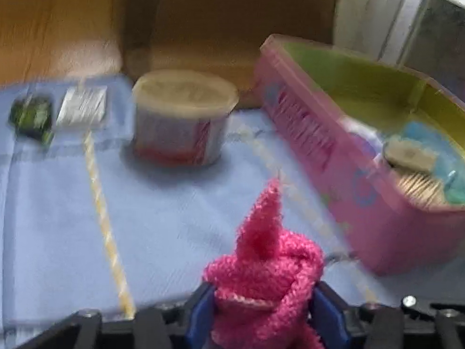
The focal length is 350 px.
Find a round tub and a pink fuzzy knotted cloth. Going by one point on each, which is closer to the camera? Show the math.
Round tub: at (180, 125), depth ~ 25.3 cm
Pink fuzzy knotted cloth: at (265, 262), depth ~ 14.1 cm
Depths: 14.1 < 25.3
Answer: pink fuzzy knotted cloth
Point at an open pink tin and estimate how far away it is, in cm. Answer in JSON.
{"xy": [322, 139], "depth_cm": 28.7}
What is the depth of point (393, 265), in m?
0.240
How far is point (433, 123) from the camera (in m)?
0.512
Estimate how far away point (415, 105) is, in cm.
53.7
